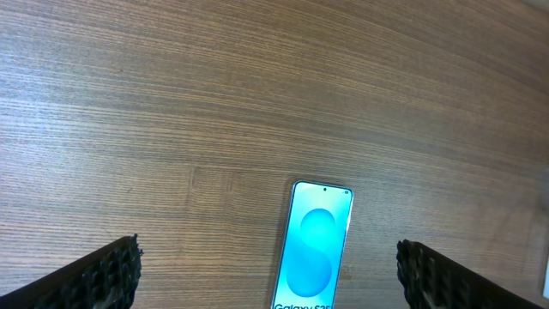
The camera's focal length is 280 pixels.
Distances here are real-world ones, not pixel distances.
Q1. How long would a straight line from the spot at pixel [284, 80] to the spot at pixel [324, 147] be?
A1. 3.3 in

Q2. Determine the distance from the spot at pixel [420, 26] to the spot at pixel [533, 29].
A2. 8.0 in

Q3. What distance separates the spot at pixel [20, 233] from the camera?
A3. 8.9 in

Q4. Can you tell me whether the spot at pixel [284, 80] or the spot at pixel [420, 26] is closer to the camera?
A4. the spot at pixel [284, 80]

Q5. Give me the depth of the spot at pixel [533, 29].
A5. 15.6 in

